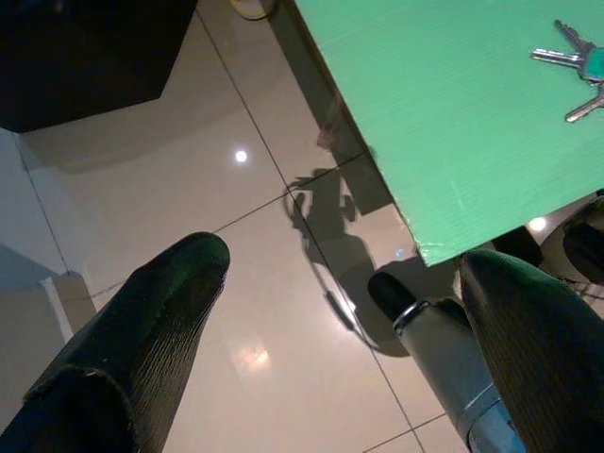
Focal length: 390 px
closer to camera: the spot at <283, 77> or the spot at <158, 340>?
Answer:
The spot at <158, 340>
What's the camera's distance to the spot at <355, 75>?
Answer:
26.2 cm
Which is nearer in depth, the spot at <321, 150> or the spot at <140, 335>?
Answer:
The spot at <140, 335>
